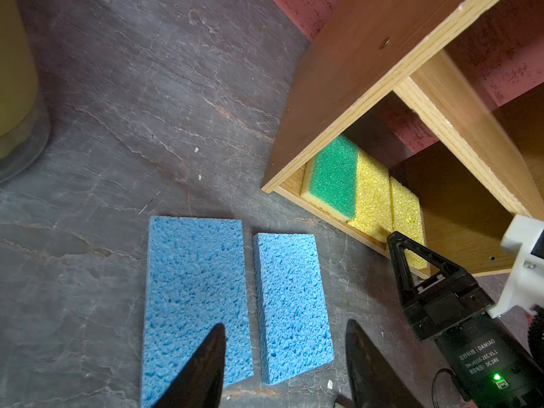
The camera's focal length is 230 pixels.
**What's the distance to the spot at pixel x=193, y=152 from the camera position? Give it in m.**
around 0.240 m

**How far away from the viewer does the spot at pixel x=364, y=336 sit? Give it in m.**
around 0.081 m

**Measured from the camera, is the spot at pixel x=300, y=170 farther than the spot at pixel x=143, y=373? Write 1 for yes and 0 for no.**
1

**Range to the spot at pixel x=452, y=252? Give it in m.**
around 0.343 m

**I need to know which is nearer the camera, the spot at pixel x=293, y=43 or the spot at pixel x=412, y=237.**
the spot at pixel x=412, y=237

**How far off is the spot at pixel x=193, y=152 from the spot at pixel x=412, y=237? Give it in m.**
around 0.324 m

